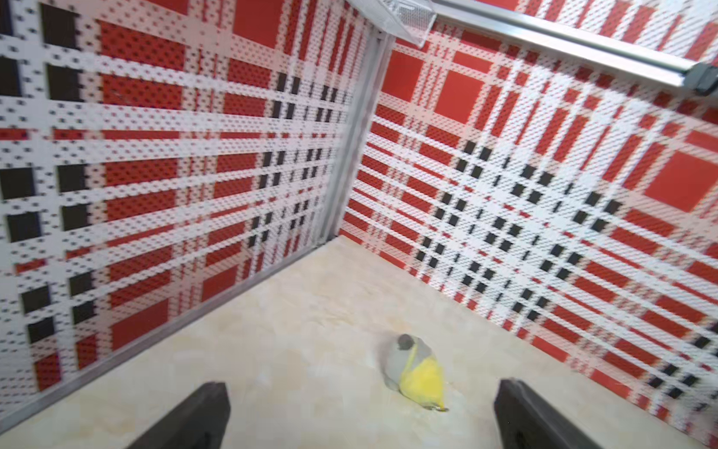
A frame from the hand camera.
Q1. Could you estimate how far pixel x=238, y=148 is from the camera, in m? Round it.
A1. 0.38 metres

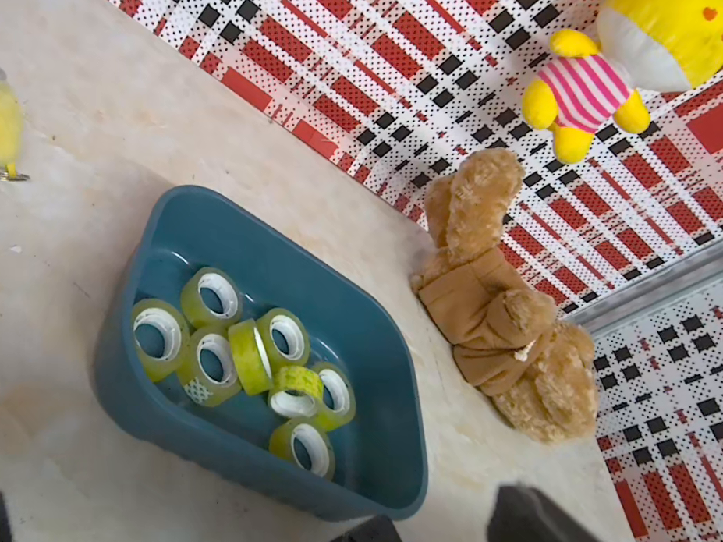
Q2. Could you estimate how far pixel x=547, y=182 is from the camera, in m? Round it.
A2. 0.80 metres

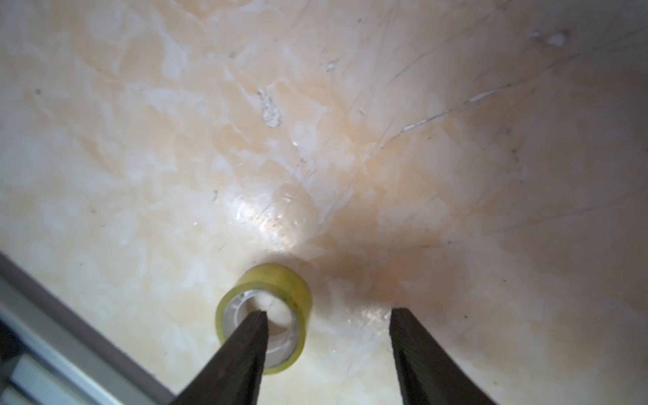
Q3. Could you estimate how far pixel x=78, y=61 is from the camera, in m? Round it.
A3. 0.11 metres

